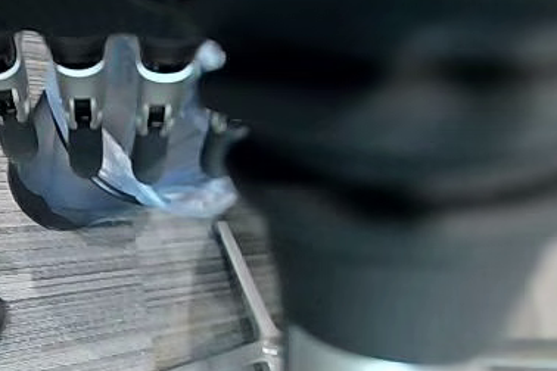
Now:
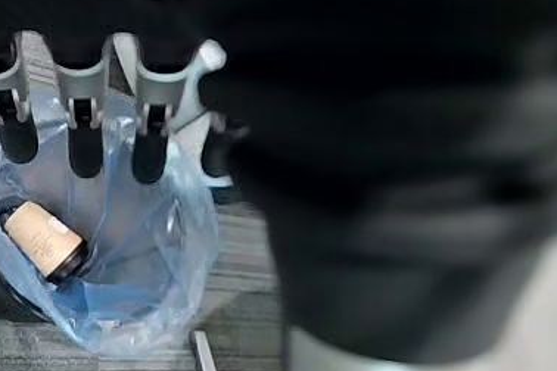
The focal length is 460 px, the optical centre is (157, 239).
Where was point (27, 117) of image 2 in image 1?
on the gripper
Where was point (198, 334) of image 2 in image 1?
[221, 225]
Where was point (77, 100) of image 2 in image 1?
on the gripper
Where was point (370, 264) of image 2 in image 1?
on the gripper
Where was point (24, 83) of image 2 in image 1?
on the gripper
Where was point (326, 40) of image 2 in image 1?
on the gripper
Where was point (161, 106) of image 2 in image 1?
on the gripper
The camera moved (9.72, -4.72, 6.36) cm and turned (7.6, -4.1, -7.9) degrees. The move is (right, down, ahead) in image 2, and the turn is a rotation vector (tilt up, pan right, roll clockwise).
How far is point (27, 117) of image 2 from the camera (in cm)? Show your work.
Same point in image 1: it moves with the camera, so can't triangulate
Depth ≈ 17.2 cm
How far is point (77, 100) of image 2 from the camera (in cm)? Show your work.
Same point in image 1: it moves with the camera, so can't triangulate
Depth ≈ 16.8 cm
